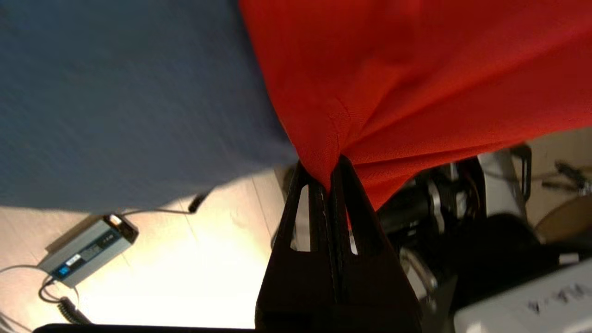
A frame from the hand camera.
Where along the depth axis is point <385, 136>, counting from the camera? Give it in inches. Approximately 6 in.
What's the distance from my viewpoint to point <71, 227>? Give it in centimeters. Approximately 76 cm.
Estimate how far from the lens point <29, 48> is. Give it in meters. Approximately 0.13 m.
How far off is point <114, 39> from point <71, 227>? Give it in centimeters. Approximately 82 cm.
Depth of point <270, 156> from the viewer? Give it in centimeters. Approximately 20 cm.
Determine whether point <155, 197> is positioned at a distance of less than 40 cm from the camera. Yep.
